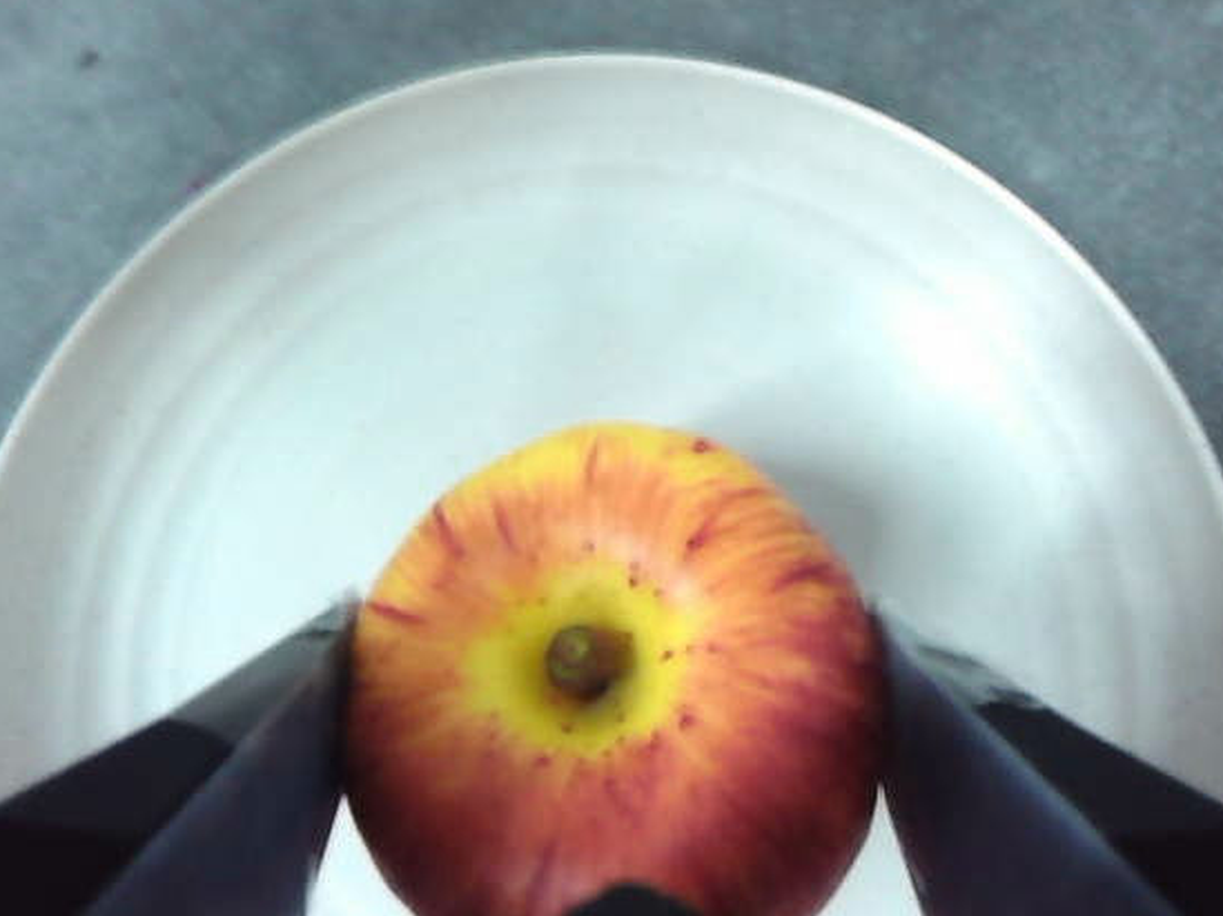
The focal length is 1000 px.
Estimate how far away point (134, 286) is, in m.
0.180
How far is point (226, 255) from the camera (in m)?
0.182
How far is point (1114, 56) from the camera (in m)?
0.187
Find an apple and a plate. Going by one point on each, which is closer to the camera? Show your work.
Apple: pixel (620, 683), depth ~ 10.6 cm
Plate: pixel (495, 257), depth ~ 18.5 cm
Comparison: 10.6 < 18.5
Closer: apple
